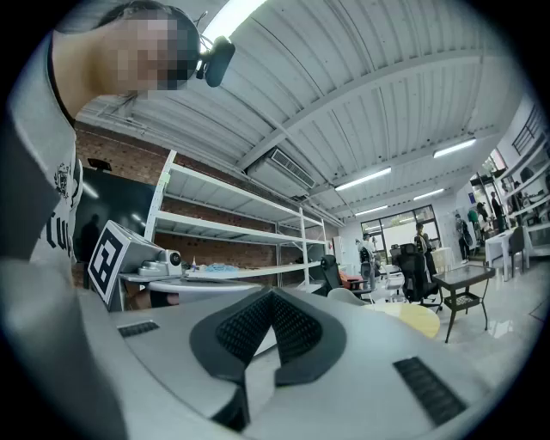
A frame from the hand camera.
How far does the camera sit from the spot at pixel x=314, y=146?
A. 1.90 m
B. 1.23 m
C. 0.80 m
D. 0.52 m
A.
How far does the camera sit from the spot at pixel x=274, y=254?
A. 2.26 m
B. 4.63 m
C. 1.10 m
D. 9.52 m
A.
How far does the camera sit from the spot at pixel x=274, y=101?
A. 2.12 m
B. 1.21 m
C. 0.69 m
D. 3.71 m
B.
How far does the camera sit from the spot at pixel x=318, y=256?
A. 2.66 m
B. 1.29 m
C. 0.30 m
D. 0.63 m
A.
